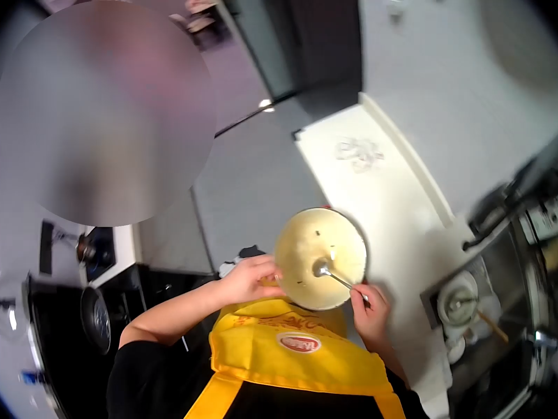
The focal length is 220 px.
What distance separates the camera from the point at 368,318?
0.329 metres

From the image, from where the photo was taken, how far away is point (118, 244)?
857 millimetres

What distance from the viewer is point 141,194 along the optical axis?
102.6 centimetres

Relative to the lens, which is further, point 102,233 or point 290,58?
point 290,58

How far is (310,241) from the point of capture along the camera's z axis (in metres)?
0.498

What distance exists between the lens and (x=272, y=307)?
0.385 meters

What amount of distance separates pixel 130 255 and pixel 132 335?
69.6 cm

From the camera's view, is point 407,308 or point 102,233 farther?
point 102,233

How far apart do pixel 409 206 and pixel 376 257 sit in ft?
0.518

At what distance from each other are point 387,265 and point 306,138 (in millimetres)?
431

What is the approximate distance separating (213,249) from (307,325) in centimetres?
134.6

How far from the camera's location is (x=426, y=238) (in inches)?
18.03

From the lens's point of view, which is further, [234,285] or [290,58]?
[290,58]

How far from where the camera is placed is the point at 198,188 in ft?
5.559

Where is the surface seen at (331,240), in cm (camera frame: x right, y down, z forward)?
(12.4, 7.3, 49.6)

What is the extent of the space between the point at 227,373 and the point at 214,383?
0.024 metres

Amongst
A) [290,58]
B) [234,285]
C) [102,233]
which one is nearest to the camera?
[234,285]

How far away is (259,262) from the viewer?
360 mm

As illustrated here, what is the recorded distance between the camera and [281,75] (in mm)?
1535

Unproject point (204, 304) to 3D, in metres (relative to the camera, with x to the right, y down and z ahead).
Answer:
(-0.135, 0.170, 0.345)

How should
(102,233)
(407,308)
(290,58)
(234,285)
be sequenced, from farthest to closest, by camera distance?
(290,58), (102,233), (407,308), (234,285)

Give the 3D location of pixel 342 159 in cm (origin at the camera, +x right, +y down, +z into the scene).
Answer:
(17.7, -13.8, 57.0)

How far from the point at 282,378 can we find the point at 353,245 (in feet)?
1.070
